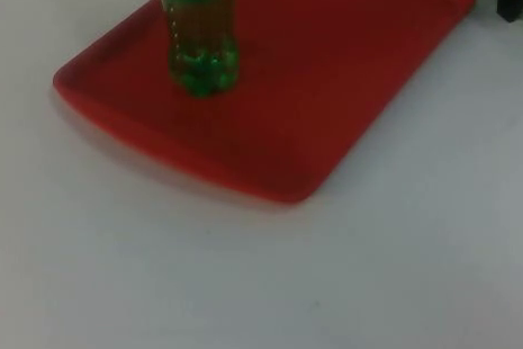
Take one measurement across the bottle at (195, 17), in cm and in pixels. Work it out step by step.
Actual span ≈ 5.3 cm
Edge pixels: (166, 18), (233, 16)
Apparent span = √((233 - 166)² + (18 - 16)²) = 67 px
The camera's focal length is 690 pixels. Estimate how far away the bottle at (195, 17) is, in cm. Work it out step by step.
Distance from the camera = focal length × actual span / apparent span = 690 × 5.3 / 67 = 54.6 cm
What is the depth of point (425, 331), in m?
0.450
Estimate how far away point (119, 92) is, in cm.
59.7
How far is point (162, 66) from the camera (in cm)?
62.1
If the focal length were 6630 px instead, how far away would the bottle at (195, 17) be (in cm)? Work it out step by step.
Distance from the camera = focal length × actual span / apparent span = 6630 × 5.3 / 67 = 524.5 cm
